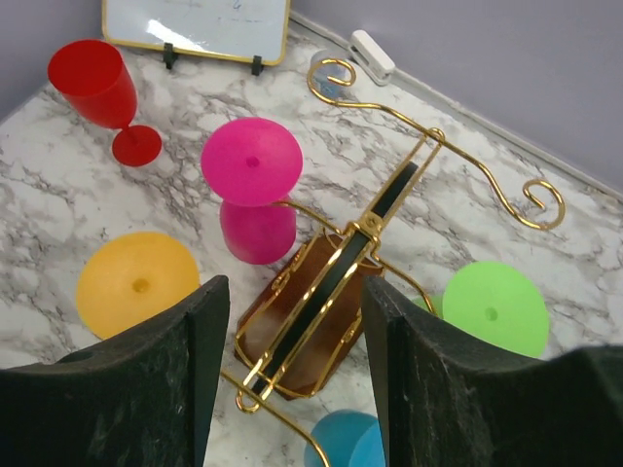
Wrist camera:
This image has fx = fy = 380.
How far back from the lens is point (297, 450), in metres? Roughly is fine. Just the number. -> 0.46
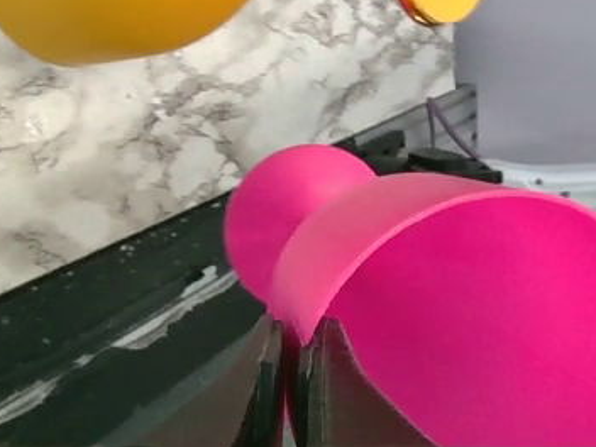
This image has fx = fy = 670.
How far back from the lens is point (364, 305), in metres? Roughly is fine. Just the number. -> 0.20
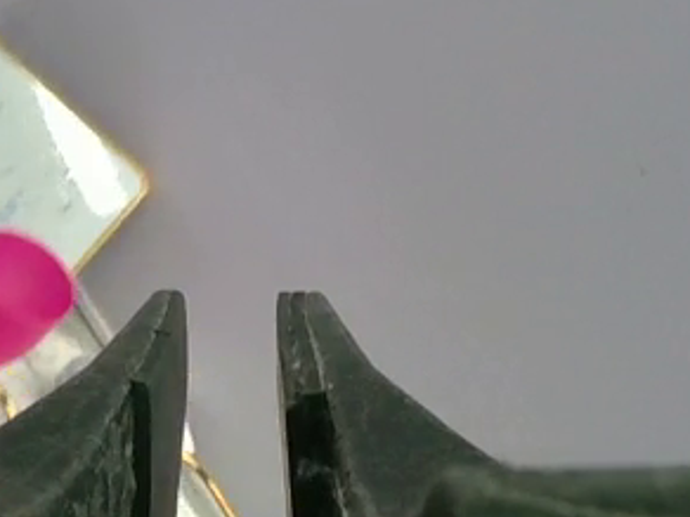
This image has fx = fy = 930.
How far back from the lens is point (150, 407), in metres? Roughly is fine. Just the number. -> 0.10
